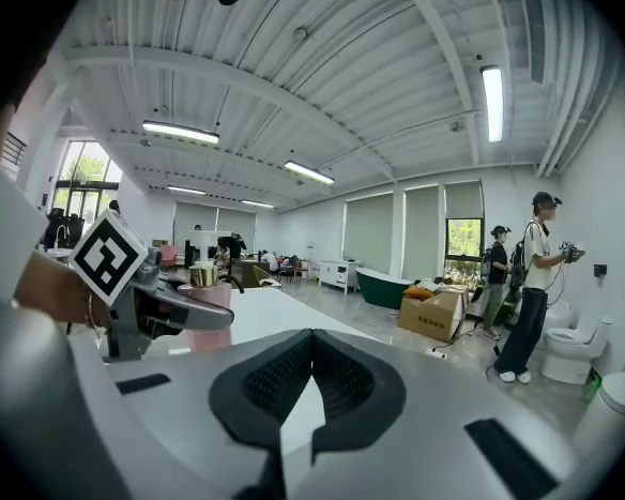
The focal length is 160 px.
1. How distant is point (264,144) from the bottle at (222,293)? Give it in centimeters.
320.6 centimeters
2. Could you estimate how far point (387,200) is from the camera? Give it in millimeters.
3511 millimeters
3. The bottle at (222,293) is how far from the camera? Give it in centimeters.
17.8 centimeters
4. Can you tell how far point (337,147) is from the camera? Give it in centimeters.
258.4 centimeters
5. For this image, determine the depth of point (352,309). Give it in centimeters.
273.8 centimeters
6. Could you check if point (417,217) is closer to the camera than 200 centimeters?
no
